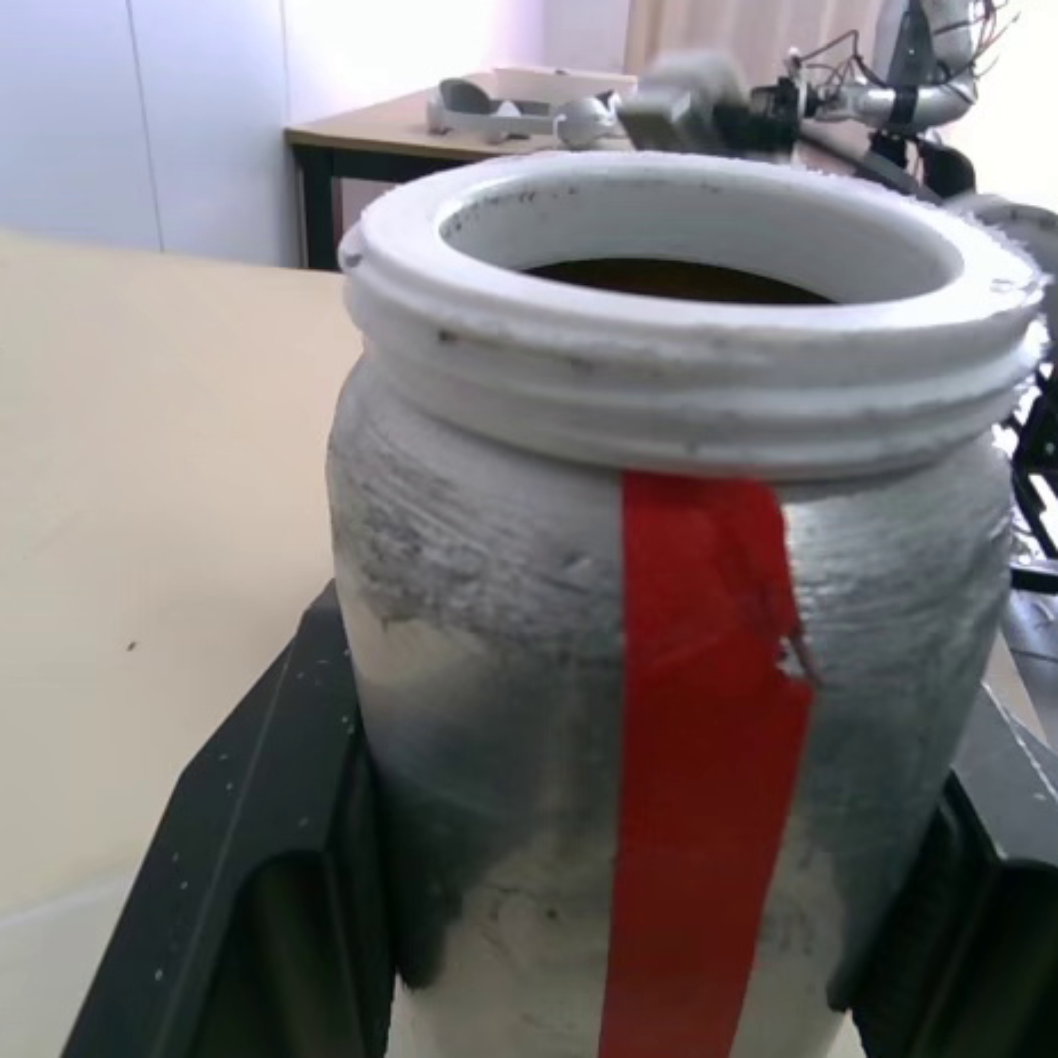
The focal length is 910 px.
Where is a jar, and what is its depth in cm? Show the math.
Location: (558, 832)
Opposite edges: (343, 612), (999, 612)
Size in the image = 999 - 343 = 656 px
True size ≈ 4.4 cm
Depth = focal length × true size / size in the image = 910 × 4.4 / 656 = 6.1 cm
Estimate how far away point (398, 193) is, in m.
0.063
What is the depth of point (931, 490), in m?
0.057
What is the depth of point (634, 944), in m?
0.060
